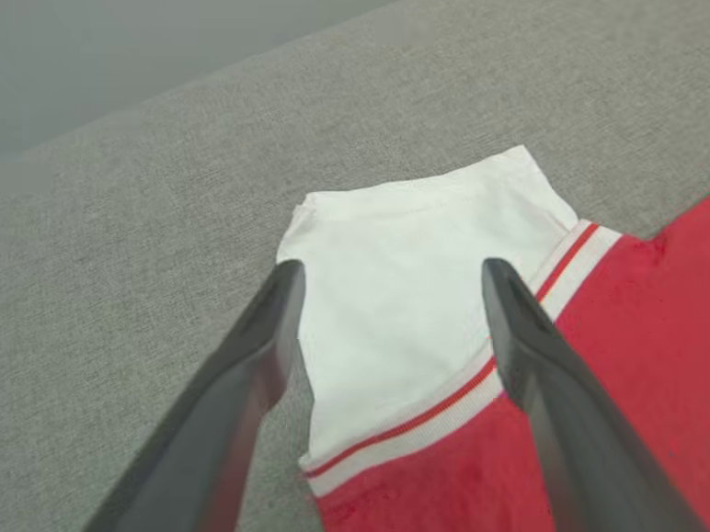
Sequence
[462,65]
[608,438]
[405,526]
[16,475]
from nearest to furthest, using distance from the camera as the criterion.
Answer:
[608,438], [405,526], [16,475], [462,65]

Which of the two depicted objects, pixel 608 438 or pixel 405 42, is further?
pixel 405 42

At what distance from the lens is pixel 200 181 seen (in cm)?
24.2

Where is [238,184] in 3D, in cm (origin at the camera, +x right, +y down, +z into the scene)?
(-6.1, -4.3, 23.8)

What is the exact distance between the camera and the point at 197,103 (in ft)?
0.905

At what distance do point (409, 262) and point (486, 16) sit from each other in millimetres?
190

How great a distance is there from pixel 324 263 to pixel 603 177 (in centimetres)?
14.5

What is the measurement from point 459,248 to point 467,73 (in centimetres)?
11.9

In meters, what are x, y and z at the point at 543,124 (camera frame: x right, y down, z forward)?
(0.101, -0.076, 0.233)

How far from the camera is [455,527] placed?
0.543 feet

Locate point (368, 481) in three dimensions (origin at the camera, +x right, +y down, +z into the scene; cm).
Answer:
(0.5, 8.0, 17.0)

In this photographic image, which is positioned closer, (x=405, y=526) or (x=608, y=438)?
(x=608, y=438)

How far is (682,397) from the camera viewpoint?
6.84 inches

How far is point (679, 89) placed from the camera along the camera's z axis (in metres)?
0.235

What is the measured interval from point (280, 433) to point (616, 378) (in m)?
0.137

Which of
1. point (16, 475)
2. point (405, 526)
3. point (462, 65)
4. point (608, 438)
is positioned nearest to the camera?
point (608, 438)

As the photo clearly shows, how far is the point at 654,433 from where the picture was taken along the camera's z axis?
169mm

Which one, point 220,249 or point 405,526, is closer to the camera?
point 405,526

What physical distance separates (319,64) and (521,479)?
25.0 centimetres

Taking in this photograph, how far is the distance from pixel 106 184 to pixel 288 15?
334mm

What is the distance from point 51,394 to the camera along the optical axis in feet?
0.659

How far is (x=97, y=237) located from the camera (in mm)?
234

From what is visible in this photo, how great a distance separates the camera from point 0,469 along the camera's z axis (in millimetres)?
191
